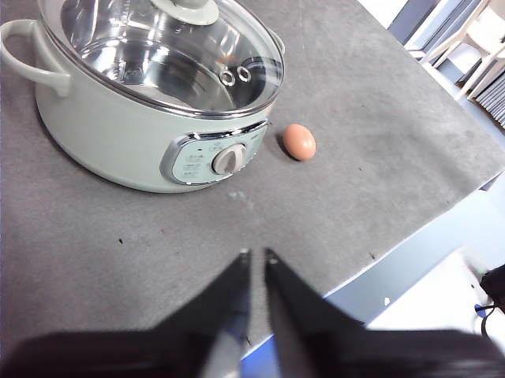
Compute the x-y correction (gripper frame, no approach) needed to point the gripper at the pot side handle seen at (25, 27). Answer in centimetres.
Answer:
19.6 left; 9.4 up
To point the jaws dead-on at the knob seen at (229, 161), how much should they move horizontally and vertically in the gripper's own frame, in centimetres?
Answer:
2.9 left; 2.7 down
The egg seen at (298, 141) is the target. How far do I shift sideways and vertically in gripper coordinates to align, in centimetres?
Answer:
5.8 right; 4.4 down
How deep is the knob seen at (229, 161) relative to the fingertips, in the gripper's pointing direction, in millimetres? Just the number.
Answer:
227
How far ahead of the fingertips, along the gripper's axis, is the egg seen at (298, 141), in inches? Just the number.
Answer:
15.5
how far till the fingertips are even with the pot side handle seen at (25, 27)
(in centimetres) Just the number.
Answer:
21.6
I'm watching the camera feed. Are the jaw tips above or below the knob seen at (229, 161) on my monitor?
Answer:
below
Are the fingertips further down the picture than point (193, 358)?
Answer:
no
